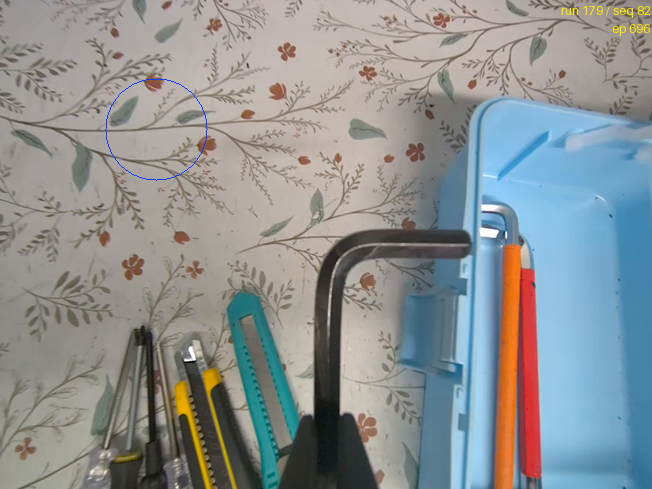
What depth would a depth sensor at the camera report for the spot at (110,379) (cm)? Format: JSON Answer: {"answer_cm": 20.9}
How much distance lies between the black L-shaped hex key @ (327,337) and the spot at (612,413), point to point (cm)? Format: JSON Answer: {"answer_cm": 24.4}
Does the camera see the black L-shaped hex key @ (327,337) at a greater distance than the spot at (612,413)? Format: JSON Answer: {"answer": false}
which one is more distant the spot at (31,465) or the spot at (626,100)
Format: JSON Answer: {"answer": "spot at (626,100)"}
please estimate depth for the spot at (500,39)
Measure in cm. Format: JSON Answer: {"answer_cm": 29.3}
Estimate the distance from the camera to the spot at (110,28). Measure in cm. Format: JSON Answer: {"answer_cm": 28.3}
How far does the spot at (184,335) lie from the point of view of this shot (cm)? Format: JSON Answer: {"answer_cm": 21.8}
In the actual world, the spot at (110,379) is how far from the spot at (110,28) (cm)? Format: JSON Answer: {"answer_cm": 28.1}
